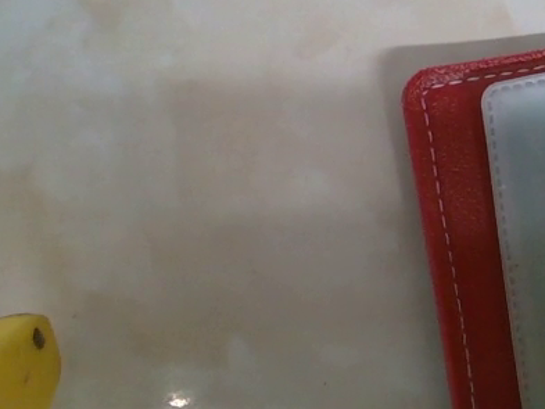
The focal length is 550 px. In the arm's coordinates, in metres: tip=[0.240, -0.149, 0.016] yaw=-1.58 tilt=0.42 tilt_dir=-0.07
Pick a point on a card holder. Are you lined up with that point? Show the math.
Card holder: at (458, 269)
Going straight down, the gripper lands at: (327, 329)
Offset right in the picture: about 0.024 m
Offset up in the picture: about 0.012 m
Picture right, in the arm's axes = (cos(yaw), sin(yaw)) = (cos(-1.58), sin(-1.58)) = (-0.009, -1.000)
Picture up, in the arm's axes = (-sin(yaw), cos(yaw)) = (1.000, -0.009)
Move = offset right * picture right + offset up * picture up = 0.024 * (-0.009, -1.000) + 0.012 * (1.000, -0.009) = (0.012, -0.024) m
Goal = tip + move = (0.240, -0.149) + (0.012, -0.024) = (0.252, -0.173) m
Distance to move = sqrt(0.012^2 + (-0.024)^2) = 0.027 m
Lined up (within 0.02 m)? 0.027 >= 0.02, so no
